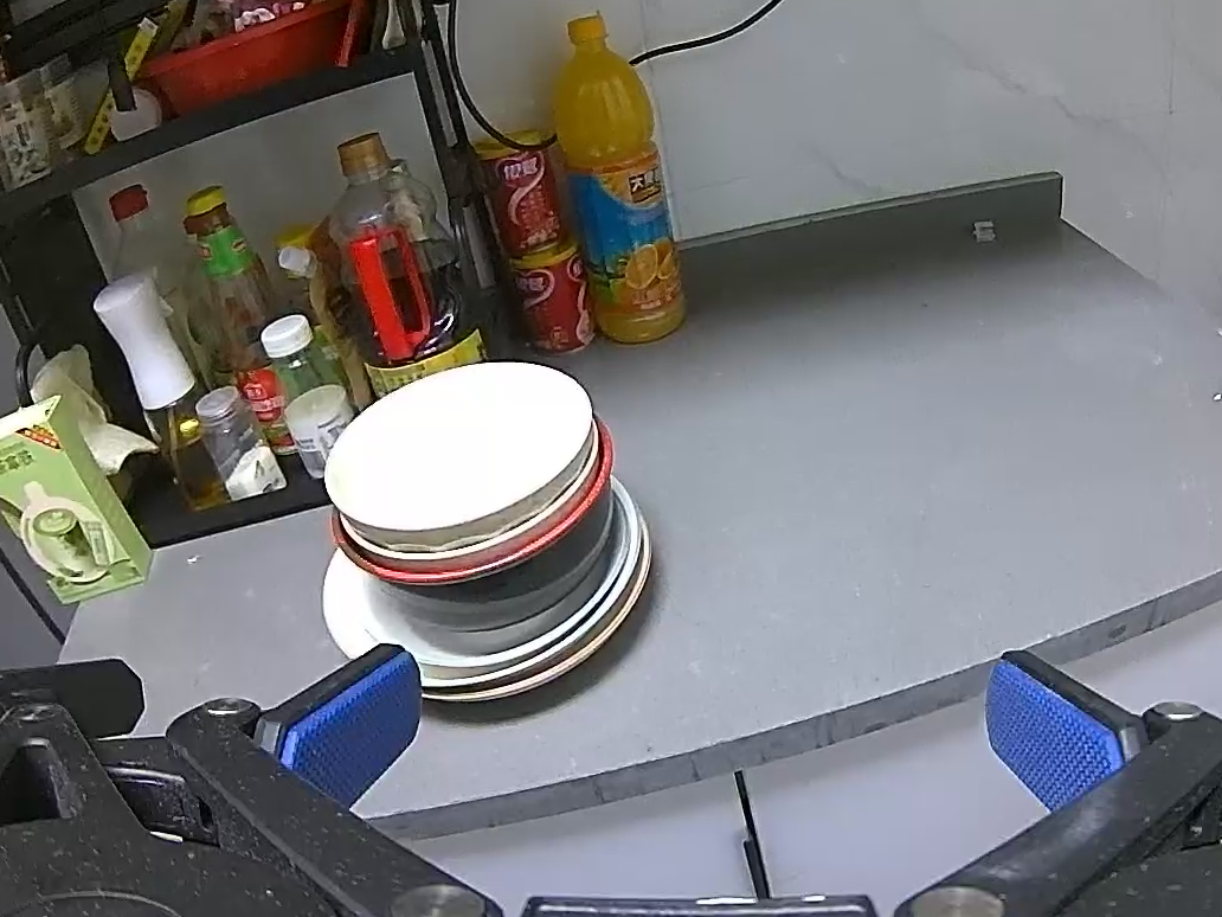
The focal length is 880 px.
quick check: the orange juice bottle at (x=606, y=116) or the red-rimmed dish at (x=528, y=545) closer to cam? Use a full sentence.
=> Weighing the orange juice bottle at (x=606, y=116) against the red-rimmed dish at (x=528, y=545) for camera distance, the nearer is the red-rimmed dish.
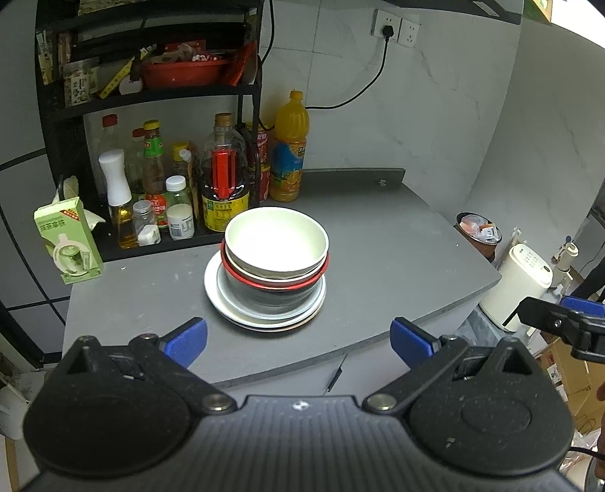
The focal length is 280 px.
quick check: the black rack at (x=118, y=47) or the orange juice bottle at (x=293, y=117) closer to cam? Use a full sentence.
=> Weighing the black rack at (x=118, y=47) against the orange juice bottle at (x=293, y=117) for camera distance, the nearer is the black rack.
